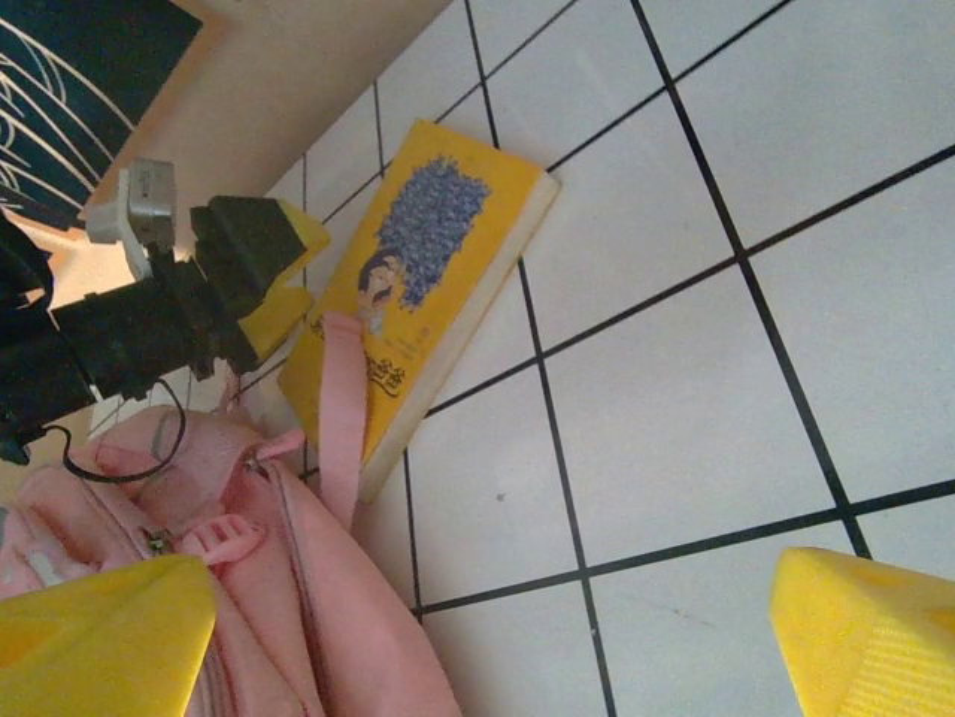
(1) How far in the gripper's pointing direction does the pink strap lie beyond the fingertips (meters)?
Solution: 0.218
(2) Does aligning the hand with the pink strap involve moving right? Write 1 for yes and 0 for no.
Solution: 0
